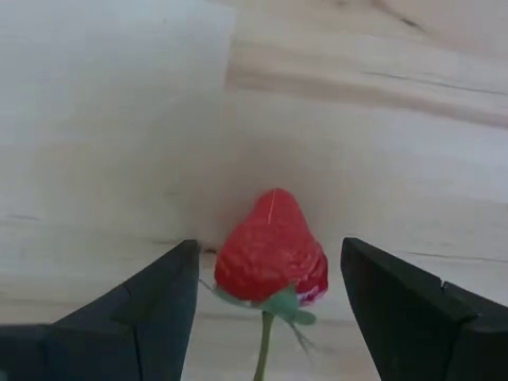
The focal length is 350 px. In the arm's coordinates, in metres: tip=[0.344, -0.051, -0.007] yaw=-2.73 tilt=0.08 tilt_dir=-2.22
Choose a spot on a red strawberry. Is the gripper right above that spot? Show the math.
Red strawberry: pixel (268, 254)
Where the gripper would land: (271, 251)
Error right in the image ≈ -0.005 m
Error up in the image ≈ 0.009 m
Image right, in the arm's axes = (cos(yaw), sin(yaw)) = (cos(-2.73), sin(-2.73)) = (-0.916, -0.400)
Image up, in the arm's axes = (-sin(yaw), cos(yaw)) = (0.400, -0.916)
Move = error right · image right + error up · image up = -0.005 · (-0.916, -0.400) + 0.009 · (0.400, -0.916) = (0.008, -0.006) m
New position = tip + move = (0.344, -0.051) + (0.008, -0.006) = (0.352, -0.057) m
Distance to move = √(0.008² + (-0.006)²) = 0.010 m
Lined up (within 0.02 m)? 0.010 < 0.02, so yes
